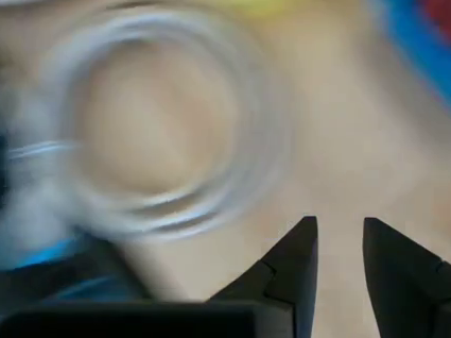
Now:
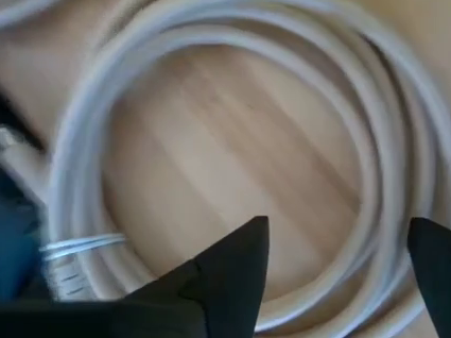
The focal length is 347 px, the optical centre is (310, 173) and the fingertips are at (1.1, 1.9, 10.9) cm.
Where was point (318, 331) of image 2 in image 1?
[189, 209]
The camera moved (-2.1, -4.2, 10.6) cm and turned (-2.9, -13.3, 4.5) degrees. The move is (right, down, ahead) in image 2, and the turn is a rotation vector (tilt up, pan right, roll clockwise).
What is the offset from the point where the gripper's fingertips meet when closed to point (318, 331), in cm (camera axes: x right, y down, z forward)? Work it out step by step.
In image 1: (189, 209)
Lens distortion: small
Corrected for the turn = (189, 209) rotated by (2.9, 13.3, -4.5) degrees = (277, 196)
Shift in y = 196 - 331 = -135 px
Pixels from centre = 196 - 173 = 23 px
Depth = (focal length · move down - pixels from centre · move ahead) / shift = (347 · (-4.2) - 23 · 10.6) / (-135) = (-1457.4 - 243.8) / (-135) = -1701.2 / (-135) = 12.6 cm
Right of the camera = (x - centre x) · depth / focal length = (318 - 310) · 12.6 / 347 = 0.3 cm
Down from the camera = (y - centre y) · depth / focal length = (331 - 173) · 12.6 / 347 = 5.7 cm
Offset = (right, down, depth) - fingertips = (0.3, 5.7, 12.6) - (1.1, 1.9, 10.9) = (-0.8, 3.8, 1.7) cm
Would closing now pinch that exact spot? no
